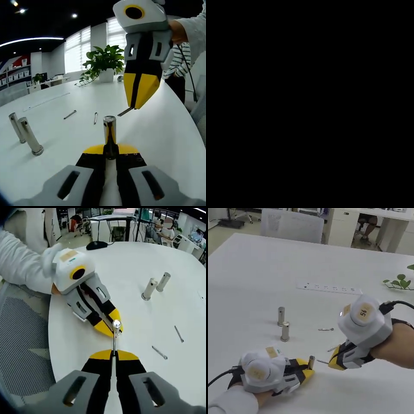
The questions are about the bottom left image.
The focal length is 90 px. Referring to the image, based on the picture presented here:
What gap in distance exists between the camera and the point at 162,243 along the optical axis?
1356 millimetres

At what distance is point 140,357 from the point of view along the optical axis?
6.33 inches

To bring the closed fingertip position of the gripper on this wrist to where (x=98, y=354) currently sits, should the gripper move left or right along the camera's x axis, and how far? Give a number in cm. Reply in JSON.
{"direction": "left", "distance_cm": 2.0}

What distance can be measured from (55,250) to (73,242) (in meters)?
3.46

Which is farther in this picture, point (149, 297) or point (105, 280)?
point (105, 280)

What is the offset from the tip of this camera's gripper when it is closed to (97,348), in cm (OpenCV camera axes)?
(-2.7, 1.6, 5.5)

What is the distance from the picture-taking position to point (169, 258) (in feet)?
1.09

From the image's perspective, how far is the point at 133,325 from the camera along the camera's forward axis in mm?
194

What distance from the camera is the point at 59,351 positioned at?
0.18 m

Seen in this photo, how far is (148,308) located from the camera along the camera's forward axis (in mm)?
211

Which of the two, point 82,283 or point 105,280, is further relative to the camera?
point 105,280

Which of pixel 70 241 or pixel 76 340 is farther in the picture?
pixel 70 241

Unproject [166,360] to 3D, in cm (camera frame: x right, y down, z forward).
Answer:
(14.2, 11.4, 14.6)

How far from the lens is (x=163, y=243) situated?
4.428 feet

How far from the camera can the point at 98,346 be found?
182 millimetres

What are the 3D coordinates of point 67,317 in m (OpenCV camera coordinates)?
(-0.092, 0.018, 0.218)

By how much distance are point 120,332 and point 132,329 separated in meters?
0.03

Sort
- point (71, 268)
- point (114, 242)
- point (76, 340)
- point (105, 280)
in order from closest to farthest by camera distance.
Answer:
point (71, 268) < point (76, 340) < point (105, 280) < point (114, 242)

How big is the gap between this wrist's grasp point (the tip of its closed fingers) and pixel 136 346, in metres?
0.07

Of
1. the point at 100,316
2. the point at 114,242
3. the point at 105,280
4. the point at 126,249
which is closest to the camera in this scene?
the point at 100,316

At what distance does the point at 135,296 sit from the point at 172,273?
23.5 cm

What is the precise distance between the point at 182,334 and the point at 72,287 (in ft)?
0.94

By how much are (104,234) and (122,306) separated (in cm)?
183.8

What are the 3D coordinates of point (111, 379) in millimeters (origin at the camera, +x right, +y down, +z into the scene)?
(14, 140, 145)

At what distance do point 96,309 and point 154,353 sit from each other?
0.17m

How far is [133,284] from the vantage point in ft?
0.82

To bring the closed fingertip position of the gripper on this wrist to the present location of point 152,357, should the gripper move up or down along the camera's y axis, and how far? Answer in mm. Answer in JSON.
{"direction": "down", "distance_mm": 41}
